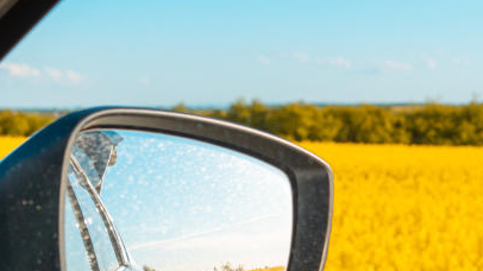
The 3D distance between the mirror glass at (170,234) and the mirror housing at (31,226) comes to 4 in.
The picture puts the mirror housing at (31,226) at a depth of 28 in.
